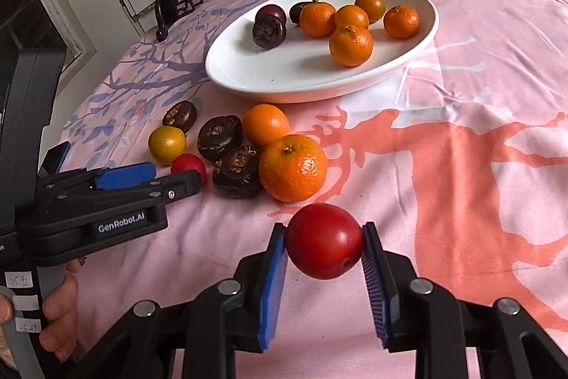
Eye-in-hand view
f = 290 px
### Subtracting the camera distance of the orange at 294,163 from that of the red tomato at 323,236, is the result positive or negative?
Negative.

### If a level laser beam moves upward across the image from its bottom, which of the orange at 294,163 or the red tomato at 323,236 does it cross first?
The red tomato.

